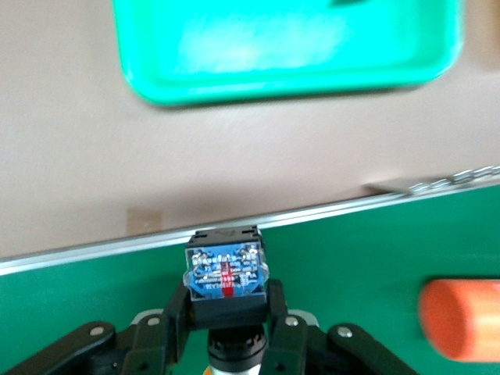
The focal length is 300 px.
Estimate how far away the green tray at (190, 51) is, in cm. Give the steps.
Real size ≈ 25.1 cm
Opposite edges: (119, 52), (458, 52)
Size in pixels = 458 − 119 = 339 px
Distance from the camera = focal length × real size / size in pixels = 300 × 25.1 / 339 = 22.2 cm
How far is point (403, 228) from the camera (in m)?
0.194
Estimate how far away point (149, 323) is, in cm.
11.5
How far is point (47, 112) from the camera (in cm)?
23.4
